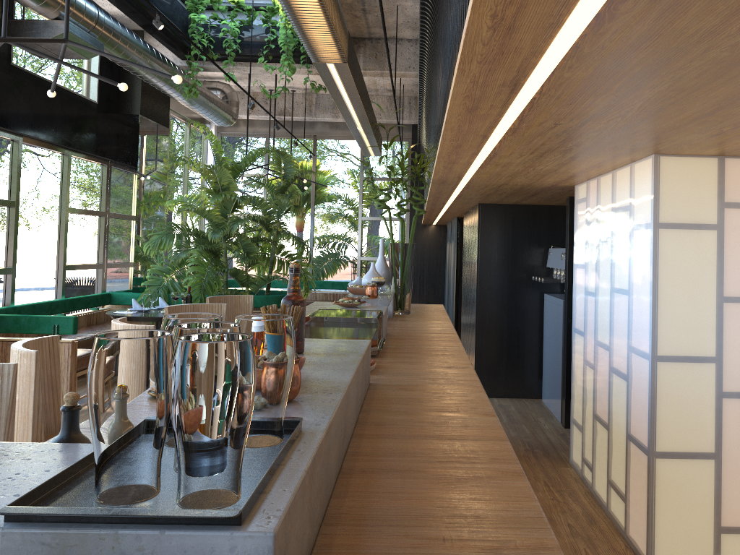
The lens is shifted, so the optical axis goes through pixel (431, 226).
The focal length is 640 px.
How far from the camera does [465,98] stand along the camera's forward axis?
2.11 meters

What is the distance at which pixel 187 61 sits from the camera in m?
8.47

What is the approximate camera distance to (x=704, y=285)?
315 cm

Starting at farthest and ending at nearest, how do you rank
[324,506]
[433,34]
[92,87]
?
[92,87], [433,34], [324,506]

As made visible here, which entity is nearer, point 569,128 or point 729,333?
point 569,128

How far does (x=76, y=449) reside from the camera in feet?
3.29

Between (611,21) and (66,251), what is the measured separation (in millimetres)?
7992

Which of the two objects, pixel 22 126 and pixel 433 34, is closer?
pixel 433 34

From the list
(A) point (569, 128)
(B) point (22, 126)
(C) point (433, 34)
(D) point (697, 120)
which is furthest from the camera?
(B) point (22, 126)

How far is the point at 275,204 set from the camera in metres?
9.46

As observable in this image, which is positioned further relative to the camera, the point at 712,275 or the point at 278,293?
the point at 278,293

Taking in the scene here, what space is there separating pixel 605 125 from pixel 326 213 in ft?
35.8

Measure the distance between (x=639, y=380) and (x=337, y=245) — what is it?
33.4ft

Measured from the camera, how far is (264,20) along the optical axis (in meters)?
8.70

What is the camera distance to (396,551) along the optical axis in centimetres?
101

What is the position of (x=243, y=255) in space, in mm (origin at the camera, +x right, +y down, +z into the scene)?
(-2563, 401, 8781)

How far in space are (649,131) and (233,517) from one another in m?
2.28

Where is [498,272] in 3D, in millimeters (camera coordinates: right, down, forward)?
(711, 481, 6718)

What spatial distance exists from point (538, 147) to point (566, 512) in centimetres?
221

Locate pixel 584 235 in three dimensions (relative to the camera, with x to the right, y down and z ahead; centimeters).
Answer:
(106, 7, 445)

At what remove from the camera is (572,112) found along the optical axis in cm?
228

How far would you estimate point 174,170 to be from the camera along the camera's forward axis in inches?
443

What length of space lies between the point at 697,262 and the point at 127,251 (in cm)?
778
